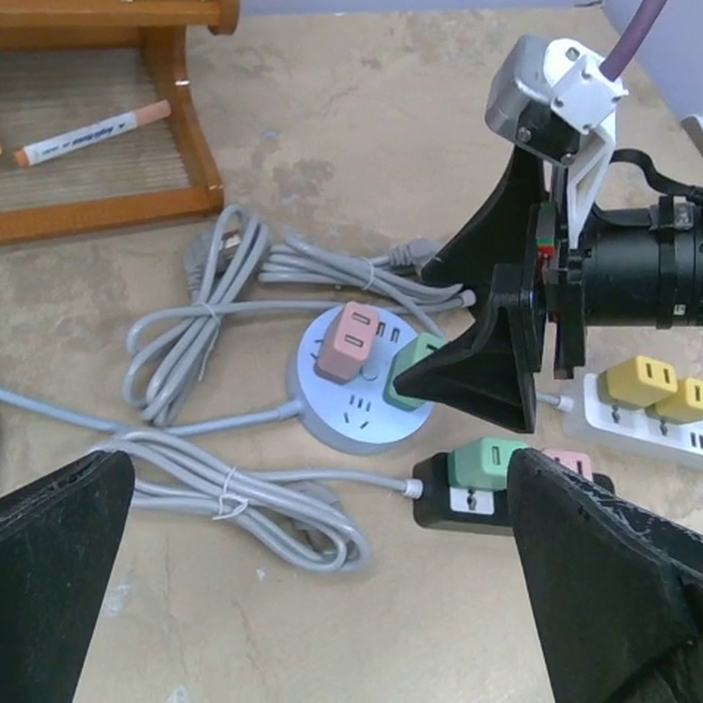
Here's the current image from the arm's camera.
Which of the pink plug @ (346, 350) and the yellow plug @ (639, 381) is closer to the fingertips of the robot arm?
The pink plug

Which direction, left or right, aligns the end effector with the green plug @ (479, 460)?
Right

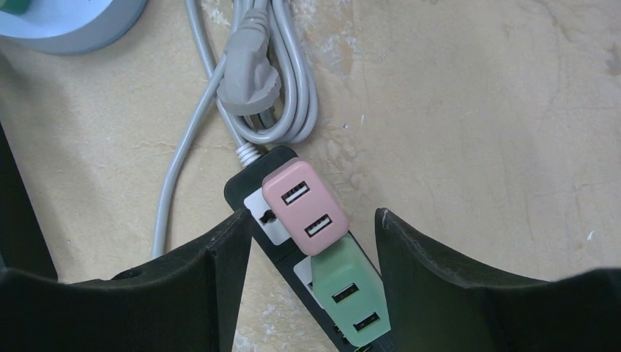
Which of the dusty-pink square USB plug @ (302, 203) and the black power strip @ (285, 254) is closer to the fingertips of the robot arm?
The dusty-pink square USB plug

